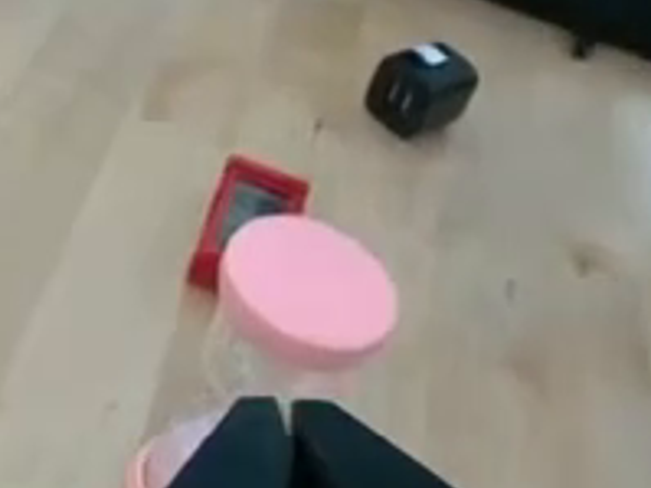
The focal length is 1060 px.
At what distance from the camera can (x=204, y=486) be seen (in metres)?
0.082

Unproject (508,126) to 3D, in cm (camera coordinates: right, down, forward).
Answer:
(8.9, -5.9, 54.4)

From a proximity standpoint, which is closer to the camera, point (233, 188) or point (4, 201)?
point (4, 201)

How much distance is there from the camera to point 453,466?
1.198 feet

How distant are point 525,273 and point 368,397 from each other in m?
0.117

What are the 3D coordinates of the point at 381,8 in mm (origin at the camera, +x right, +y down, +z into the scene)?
(28, -129, 590)

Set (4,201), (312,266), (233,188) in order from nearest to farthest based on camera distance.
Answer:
(312,266)
(4,201)
(233,188)

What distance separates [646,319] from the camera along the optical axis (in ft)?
1.531

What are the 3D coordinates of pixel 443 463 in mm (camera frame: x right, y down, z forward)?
(38, 74, 363)

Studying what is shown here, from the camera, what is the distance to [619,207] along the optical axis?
52.6 centimetres

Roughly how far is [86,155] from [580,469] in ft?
0.713

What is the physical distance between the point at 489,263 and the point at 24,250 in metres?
0.196

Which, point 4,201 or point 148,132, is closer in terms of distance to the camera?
point 4,201

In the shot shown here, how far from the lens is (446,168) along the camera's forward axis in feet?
1.631

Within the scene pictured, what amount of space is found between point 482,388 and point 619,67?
308mm

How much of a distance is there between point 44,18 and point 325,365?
28.9 cm

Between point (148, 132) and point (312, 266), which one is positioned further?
point (148, 132)

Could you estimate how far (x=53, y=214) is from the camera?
381mm

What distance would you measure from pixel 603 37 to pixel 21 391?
1.490 feet

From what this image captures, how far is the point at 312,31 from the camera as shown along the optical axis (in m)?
0.546

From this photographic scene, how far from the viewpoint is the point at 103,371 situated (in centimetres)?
33.7

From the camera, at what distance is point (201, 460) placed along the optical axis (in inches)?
3.48

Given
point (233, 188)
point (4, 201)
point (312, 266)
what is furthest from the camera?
point (233, 188)
